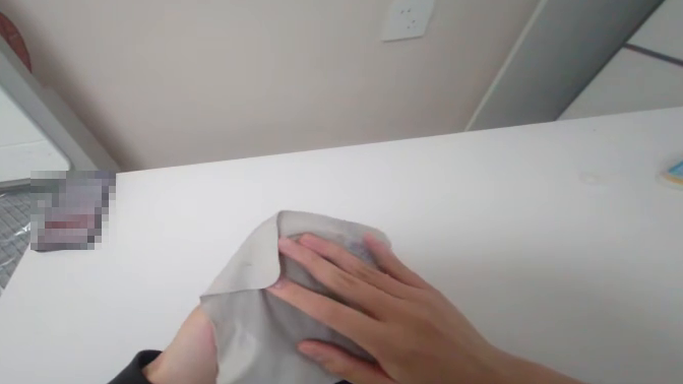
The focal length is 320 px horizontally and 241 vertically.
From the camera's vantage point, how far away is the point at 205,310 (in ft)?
0.59

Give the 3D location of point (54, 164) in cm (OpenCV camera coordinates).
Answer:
(-60.6, -8.1, 55.2)

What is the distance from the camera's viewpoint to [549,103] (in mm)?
854

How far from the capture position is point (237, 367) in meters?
0.17

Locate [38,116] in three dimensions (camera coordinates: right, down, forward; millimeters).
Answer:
(-559, -194, 475)

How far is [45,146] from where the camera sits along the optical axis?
0.52m

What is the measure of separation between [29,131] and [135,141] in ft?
0.66

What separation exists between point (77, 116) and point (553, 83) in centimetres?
99.4

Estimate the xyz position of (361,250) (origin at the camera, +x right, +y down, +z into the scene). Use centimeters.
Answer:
(1.2, 5.5, 24.1)

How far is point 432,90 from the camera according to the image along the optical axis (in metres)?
0.84

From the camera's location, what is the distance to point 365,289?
0.21 m

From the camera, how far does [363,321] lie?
0.20 metres

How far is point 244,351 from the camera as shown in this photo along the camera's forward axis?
0.587ft

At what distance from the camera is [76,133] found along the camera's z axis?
551 mm
